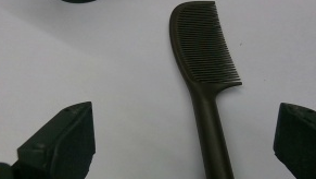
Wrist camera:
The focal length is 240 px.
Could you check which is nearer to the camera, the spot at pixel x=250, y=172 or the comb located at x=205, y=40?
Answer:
the spot at pixel x=250, y=172
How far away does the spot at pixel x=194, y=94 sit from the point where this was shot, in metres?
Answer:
0.192 m
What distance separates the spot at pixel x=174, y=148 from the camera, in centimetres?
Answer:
18.0 cm
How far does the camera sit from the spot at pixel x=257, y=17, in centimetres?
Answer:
23.9 cm
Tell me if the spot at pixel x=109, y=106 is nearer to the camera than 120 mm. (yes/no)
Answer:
no
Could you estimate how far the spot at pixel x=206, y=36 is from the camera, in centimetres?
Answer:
22.4 cm
